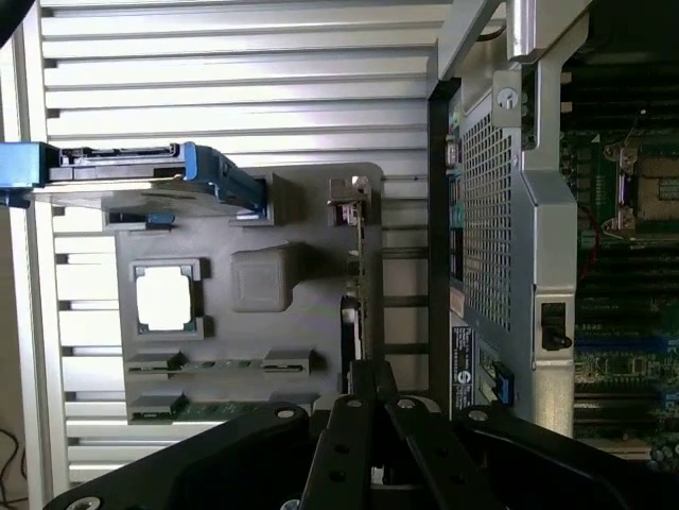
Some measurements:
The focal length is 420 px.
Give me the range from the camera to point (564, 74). Looks like 28.8 centimetres.
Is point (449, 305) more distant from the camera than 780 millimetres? Nope
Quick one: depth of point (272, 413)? It's 10.4 centimetres away.
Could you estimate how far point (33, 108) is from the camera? 34.6 centimetres.
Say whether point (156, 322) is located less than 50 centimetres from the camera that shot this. Yep
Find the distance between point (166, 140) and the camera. The camera is 34.4 centimetres from point (166, 140).
